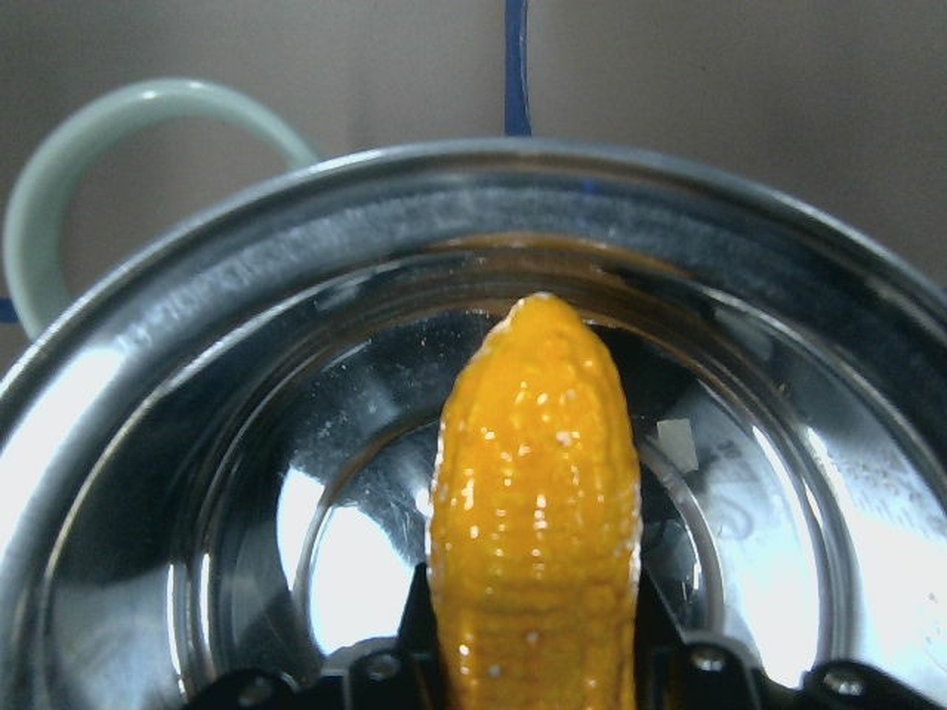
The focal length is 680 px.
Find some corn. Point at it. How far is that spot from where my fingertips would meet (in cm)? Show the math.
Where the fingertips would meet: pixel (528, 607), depth ≈ 16.0 cm
Corn: pixel (534, 565), depth ≈ 11.6 cm
Forward = object depth − fingertip depth = 11.6 − 16.0 = -4.4 cm
Right of the fingertips ≈ -0.2 cm
Down from the fingertips ≈ -2.4 cm
Distance = √(forward² + right² + down²) = √((-4.4)² + (-0.2)² + (-2.4)²) = 5.0 cm
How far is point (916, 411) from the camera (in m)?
0.132
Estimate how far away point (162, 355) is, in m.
0.138
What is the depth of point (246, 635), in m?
0.207
